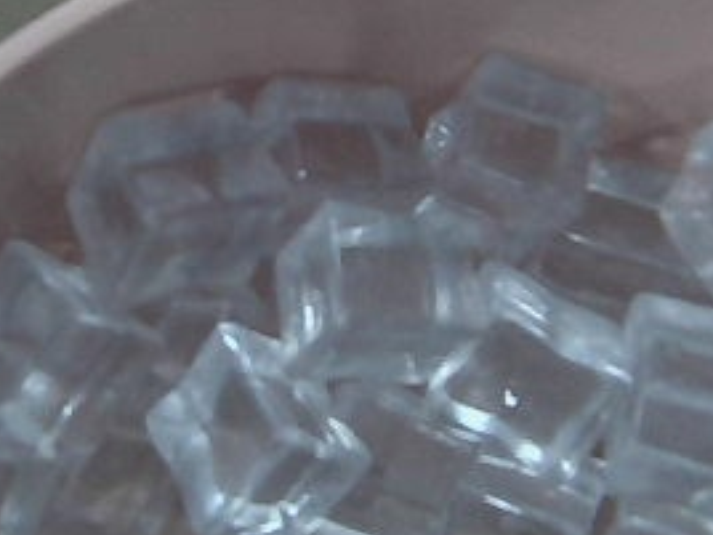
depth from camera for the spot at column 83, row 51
16.6cm.
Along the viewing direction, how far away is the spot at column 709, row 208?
18.0cm.
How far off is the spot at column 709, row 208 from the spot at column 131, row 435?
9.0cm.
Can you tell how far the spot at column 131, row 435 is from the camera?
18.2cm.
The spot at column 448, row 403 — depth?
18.5cm.
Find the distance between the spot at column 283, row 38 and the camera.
16.8cm.
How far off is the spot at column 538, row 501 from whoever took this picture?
19.0cm.
